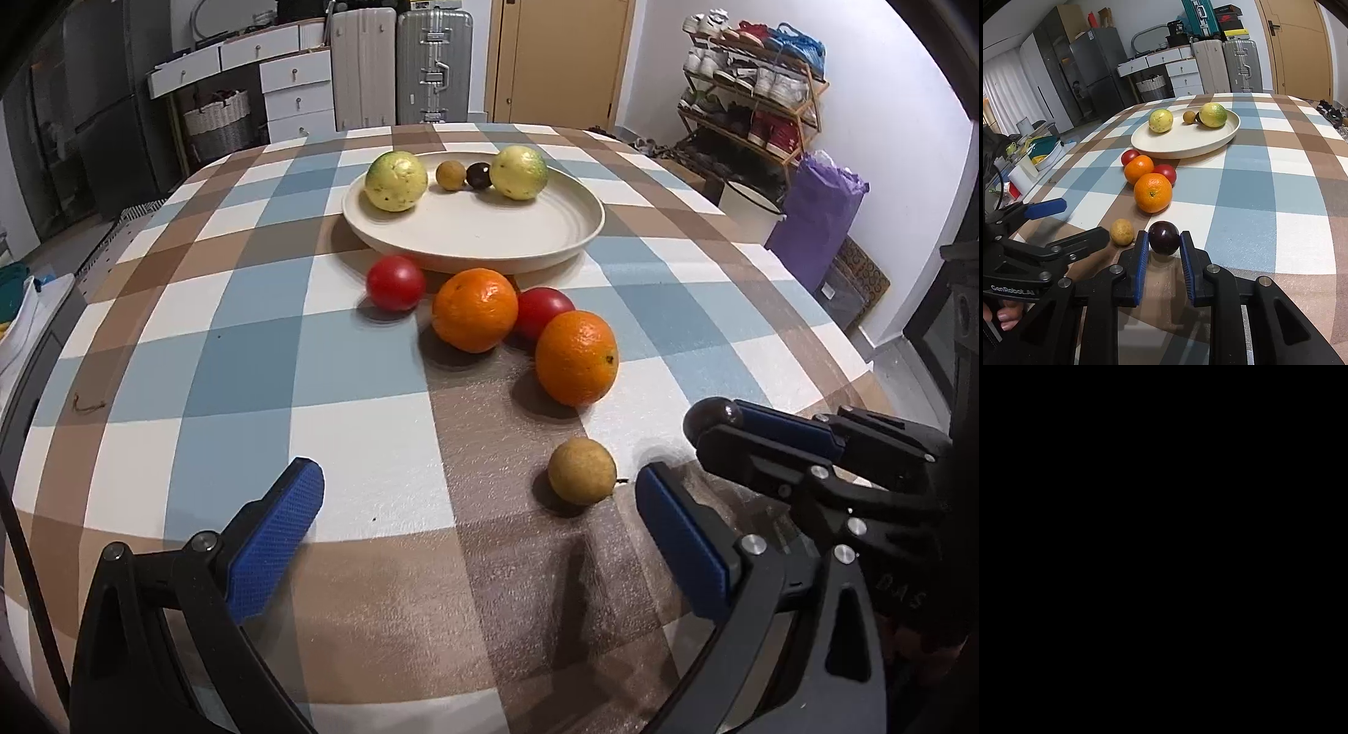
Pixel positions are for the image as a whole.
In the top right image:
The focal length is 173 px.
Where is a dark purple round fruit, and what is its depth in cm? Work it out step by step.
Location: (1164, 238)
Endpoints: (1163, 220), (1163, 254)
Size in pixels = 254 - 220 = 34 px
Actual size ~ 2.4 cm
Distance = focal length * actual size / size in pixels = 173 * 2.4 / 34 = 12.2 cm
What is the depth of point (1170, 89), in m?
1.85
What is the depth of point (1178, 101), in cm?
51.4
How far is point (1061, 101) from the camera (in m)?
2.37
